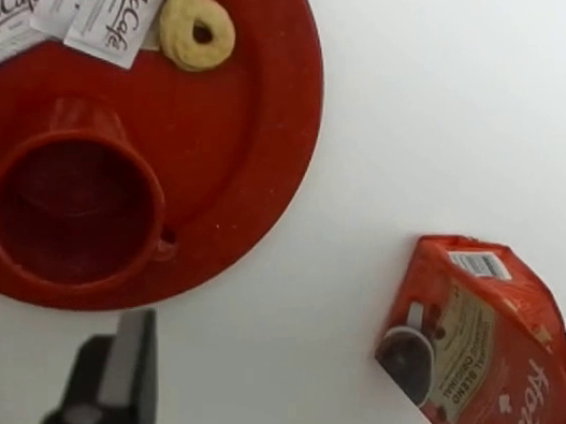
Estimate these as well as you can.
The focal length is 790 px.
> Answer this for the image: the spot at (502, 73) closer to the camera than the red bag at (494, 385)? True or false?
false
> Answer this for the image: the spot at (128, 385) closer to the camera than the spot at (352, 356)? True or false?
true
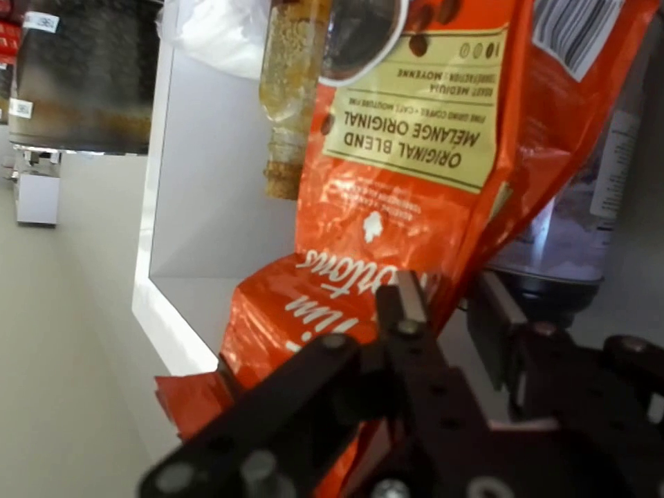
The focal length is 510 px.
> Answer this for the image: the orange packet at (411, 200) closer to the camera than the spot at (260, 425)? True or false?
false
> Answer this for the image: the spot at (235, 455) closer to the camera than the spot at (10, 23)? True or false?
true
